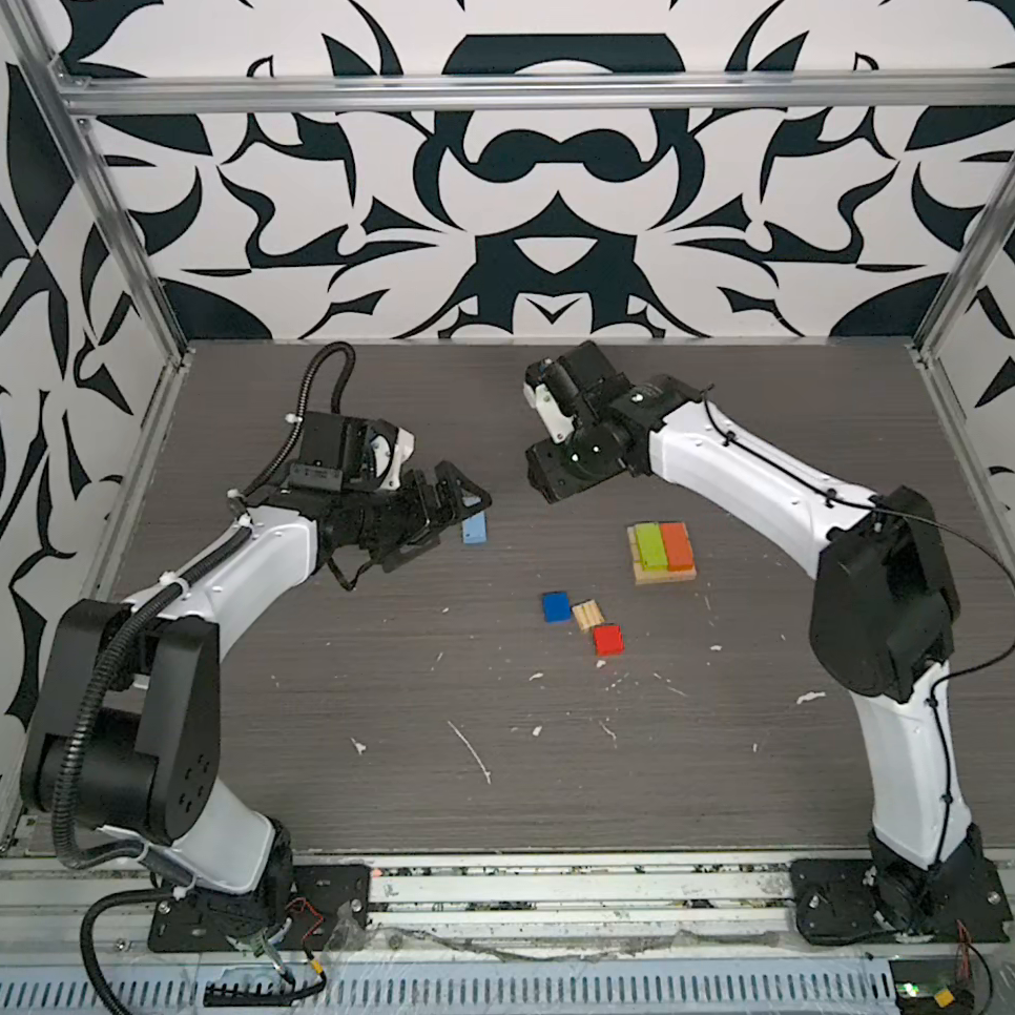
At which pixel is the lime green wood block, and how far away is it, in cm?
(648, 535), 99.2 cm
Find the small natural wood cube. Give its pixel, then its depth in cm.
(588, 614), 93.5 cm
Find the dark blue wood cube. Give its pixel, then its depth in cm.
(557, 607), 94.3 cm
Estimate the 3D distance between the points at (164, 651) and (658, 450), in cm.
39.5
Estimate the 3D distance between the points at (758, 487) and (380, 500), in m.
0.373
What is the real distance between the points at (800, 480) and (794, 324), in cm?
74.9
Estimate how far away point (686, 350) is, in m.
1.261
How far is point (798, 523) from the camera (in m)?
0.570
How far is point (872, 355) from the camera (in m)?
1.246
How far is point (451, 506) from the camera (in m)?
0.797
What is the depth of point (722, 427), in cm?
64.6
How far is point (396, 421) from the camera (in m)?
0.881
